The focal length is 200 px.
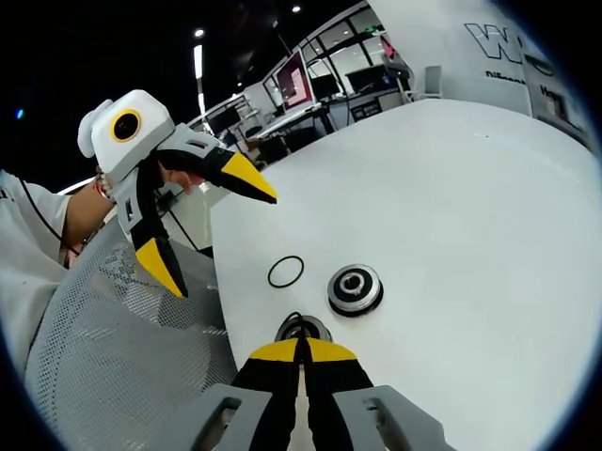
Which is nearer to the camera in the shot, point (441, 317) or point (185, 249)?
point (441, 317)

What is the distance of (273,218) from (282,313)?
0.18 m

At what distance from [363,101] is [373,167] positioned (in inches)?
77.98

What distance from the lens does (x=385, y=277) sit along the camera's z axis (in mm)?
160

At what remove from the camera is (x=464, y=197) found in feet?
0.58

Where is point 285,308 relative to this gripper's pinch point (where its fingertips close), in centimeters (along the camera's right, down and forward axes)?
(-2.0, 0.1, 5.5)

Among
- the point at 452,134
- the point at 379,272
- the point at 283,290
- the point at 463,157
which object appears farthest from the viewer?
the point at 452,134

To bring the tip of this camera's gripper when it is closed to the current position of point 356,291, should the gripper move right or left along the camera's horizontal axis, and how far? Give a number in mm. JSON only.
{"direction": "right", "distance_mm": 36}

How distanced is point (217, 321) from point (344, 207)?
22.5 cm

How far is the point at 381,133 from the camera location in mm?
439

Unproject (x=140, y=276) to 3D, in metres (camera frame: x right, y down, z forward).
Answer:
(-0.204, 0.043, 0.187)

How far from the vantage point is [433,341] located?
0.10 m

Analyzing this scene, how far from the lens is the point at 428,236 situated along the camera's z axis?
167 mm

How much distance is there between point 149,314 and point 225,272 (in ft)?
0.41

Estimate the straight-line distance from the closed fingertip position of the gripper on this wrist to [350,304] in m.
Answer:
0.04

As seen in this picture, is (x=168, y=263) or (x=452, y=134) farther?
(x=452, y=134)

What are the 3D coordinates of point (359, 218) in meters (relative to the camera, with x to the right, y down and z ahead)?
(0.069, -0.029, 0.231)

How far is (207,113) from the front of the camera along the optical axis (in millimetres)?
4044

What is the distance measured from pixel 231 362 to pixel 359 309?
152 mm

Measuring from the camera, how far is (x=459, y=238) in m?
0.15

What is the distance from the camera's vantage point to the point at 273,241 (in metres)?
0.27

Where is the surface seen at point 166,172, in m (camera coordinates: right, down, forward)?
(-0.149, -0.077, 0.171)

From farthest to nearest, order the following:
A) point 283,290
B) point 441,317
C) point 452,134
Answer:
point 452,134 → point 283,290 → point 441,317

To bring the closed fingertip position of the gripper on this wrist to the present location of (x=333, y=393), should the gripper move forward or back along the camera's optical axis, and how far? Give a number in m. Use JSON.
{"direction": "back", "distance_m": 0.072}

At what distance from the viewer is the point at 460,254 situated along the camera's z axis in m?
0.14

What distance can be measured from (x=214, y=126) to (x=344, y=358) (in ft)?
12.44
